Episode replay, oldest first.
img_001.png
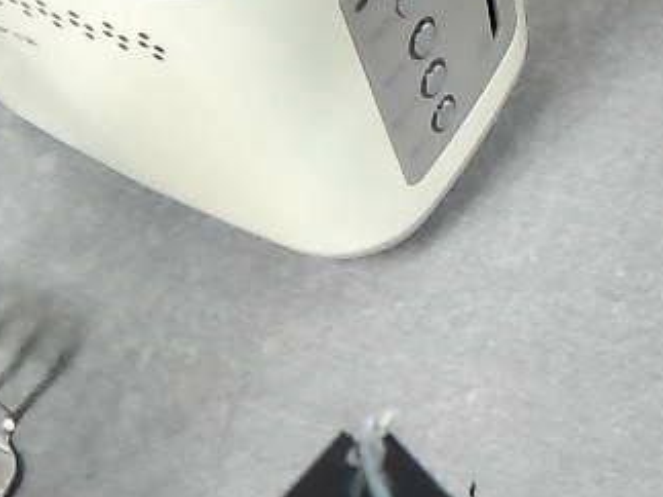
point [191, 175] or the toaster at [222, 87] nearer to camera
toaster at [222, 87]
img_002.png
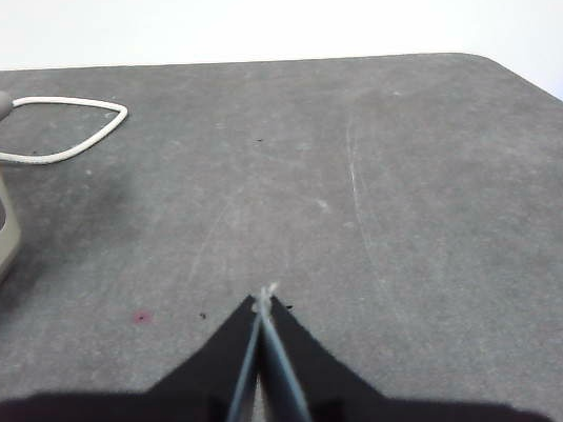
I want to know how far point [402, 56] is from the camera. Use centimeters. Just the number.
74.2
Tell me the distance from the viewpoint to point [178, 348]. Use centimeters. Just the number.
26.5
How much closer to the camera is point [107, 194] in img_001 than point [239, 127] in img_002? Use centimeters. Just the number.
7.8
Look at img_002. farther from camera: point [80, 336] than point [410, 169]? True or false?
false
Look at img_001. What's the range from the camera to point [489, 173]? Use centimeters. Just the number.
38.9
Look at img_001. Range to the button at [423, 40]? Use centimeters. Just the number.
29.6
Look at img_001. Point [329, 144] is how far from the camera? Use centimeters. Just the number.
29.7
